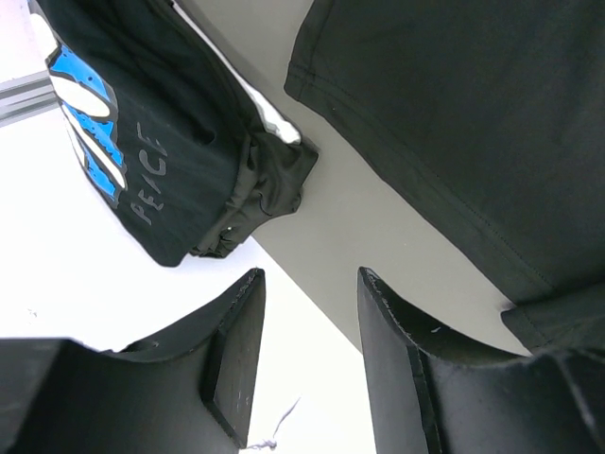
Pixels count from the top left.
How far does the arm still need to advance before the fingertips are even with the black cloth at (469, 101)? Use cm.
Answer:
8.4 cm.
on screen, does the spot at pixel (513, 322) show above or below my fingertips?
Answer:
Below.
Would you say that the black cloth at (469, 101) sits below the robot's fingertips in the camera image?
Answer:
No.
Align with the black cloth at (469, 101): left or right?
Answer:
Right.
